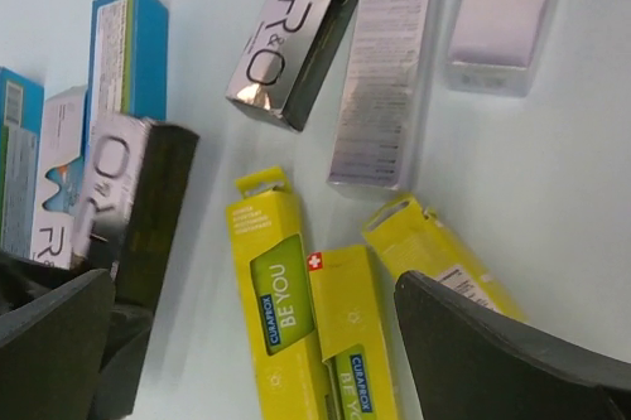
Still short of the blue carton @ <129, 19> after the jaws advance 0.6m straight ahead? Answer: no
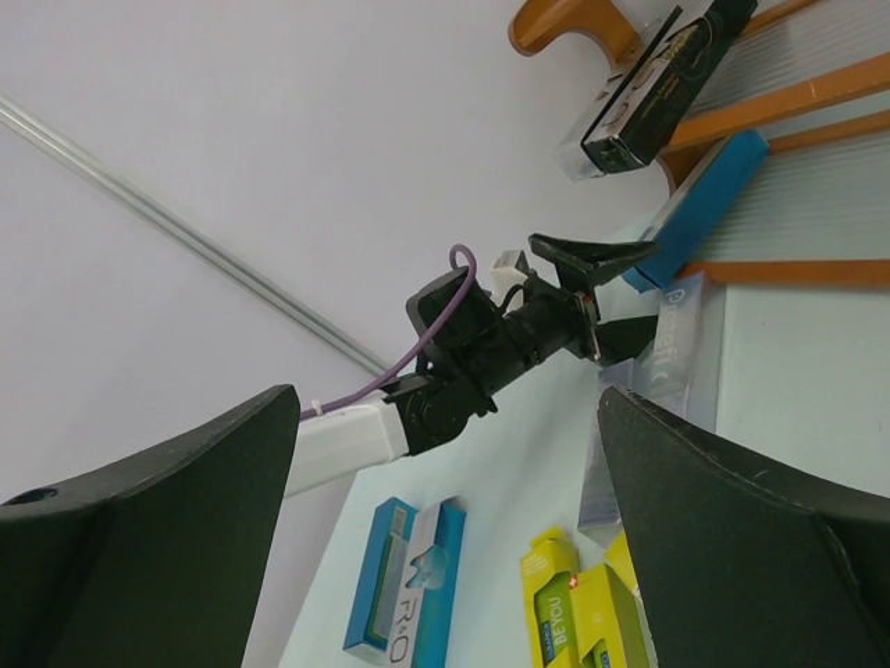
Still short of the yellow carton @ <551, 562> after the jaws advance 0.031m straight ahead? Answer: yes
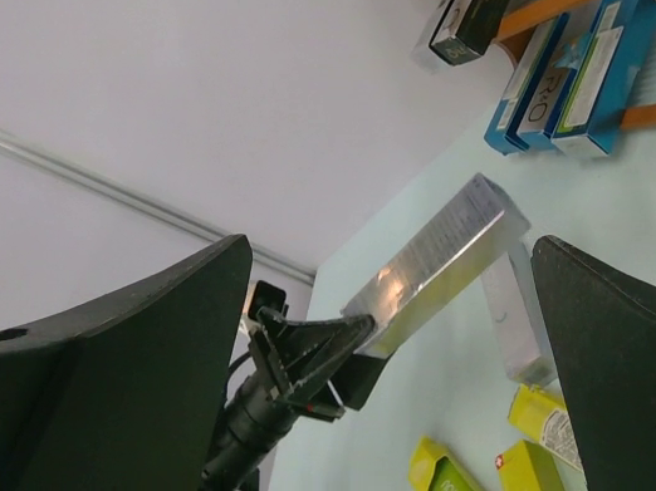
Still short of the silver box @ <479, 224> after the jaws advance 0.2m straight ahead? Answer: no
